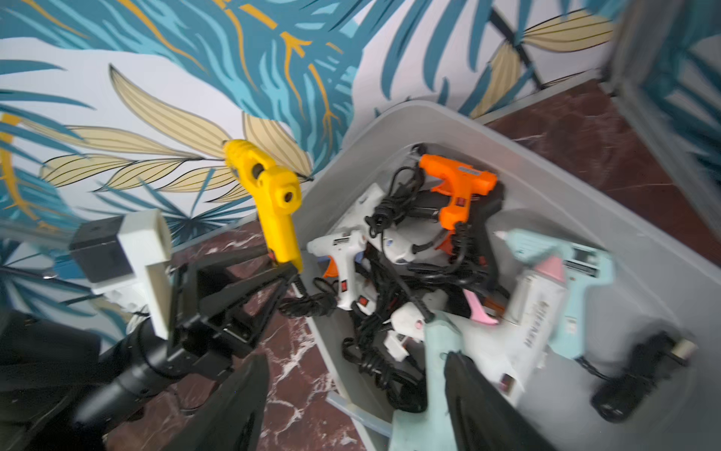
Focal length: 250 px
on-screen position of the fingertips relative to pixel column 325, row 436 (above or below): Above.
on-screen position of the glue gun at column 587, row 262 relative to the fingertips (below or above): Above.
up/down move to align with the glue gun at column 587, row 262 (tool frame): 0.068 m down.
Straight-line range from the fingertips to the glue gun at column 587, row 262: 0.302 m.
